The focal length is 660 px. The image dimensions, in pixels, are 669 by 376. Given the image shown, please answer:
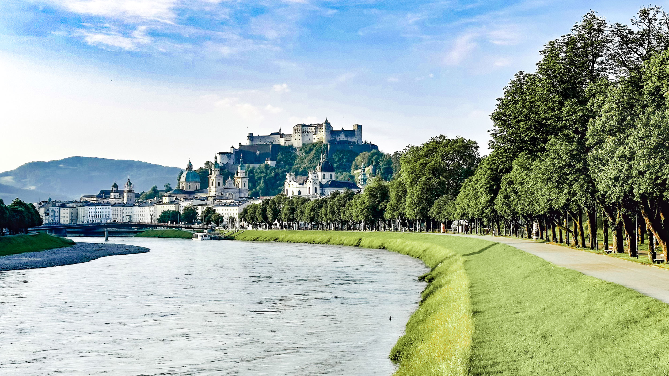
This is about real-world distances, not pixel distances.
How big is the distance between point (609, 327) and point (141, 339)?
16263mm

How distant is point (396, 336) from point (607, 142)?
583 inches

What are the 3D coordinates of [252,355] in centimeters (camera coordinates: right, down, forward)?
(-266, 544, 2147)

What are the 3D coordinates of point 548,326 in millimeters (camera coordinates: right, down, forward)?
(5642, 3649, 17453)

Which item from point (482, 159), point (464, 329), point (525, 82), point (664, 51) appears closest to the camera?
point (464, 329)

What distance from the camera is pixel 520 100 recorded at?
156 ft

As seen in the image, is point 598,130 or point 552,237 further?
point 552,237

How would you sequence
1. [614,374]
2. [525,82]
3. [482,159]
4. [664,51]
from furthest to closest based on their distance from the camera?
[482,159]
[525,82]
[664,51]
[614,374]

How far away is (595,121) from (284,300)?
59.9 feet

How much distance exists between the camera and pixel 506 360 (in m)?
15.5

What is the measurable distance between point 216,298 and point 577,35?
27891mm

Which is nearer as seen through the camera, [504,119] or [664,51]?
[664,51]

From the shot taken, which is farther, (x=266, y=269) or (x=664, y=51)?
(x=266, y=269)

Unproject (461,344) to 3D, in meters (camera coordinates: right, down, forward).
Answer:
(3.44, 4.23, 17.88)

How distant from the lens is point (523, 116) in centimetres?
4628

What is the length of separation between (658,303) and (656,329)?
2350 millimetres

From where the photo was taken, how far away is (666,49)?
32.1m

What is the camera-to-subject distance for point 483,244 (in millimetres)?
52438

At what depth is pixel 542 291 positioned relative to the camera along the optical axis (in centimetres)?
2247

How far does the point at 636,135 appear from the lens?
92.6 ft

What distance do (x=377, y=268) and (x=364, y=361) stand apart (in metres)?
33.2

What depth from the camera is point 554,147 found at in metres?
39.9

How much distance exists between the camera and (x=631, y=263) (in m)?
30.9
